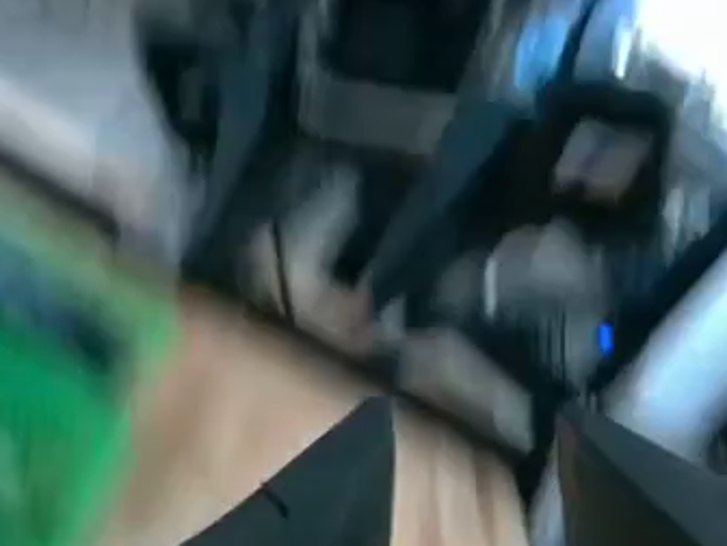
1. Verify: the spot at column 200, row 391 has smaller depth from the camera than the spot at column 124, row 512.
No
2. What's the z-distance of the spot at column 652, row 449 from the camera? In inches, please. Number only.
3.3
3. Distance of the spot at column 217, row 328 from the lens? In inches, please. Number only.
22.0
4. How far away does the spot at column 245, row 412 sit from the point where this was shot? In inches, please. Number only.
19.4
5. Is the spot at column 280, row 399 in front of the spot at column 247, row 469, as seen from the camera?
No
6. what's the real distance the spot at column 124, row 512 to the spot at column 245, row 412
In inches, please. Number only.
5.4
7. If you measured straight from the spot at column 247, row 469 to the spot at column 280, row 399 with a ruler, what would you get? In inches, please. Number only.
3.5
